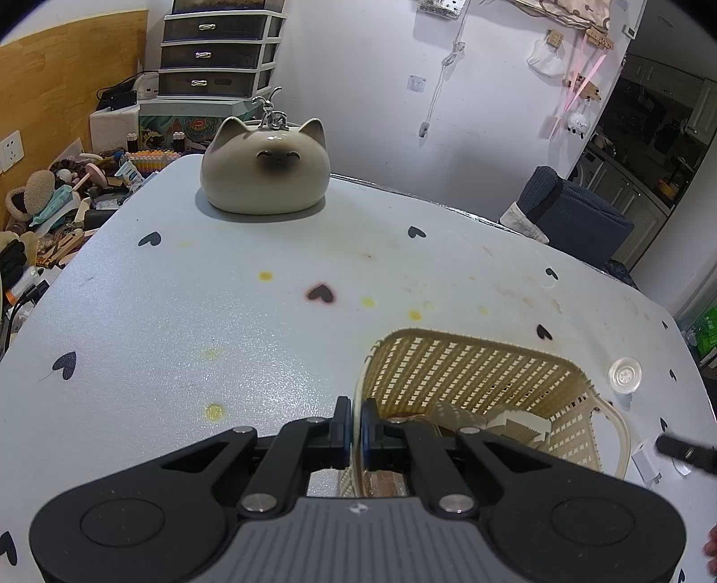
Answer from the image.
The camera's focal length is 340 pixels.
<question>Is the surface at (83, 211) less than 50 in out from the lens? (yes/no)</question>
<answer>Yes.</answer>
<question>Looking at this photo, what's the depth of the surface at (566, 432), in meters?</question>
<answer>Approximately 0.22 m.</answer>
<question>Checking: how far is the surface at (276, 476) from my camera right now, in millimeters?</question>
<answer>Approximately 69 mm.</answer>
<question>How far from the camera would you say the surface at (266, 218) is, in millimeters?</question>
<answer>Approximately 404 mm.</answer>
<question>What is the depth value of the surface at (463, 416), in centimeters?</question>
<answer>Approximately 24 cm.</answer>
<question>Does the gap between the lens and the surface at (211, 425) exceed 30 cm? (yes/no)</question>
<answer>No.</answer>
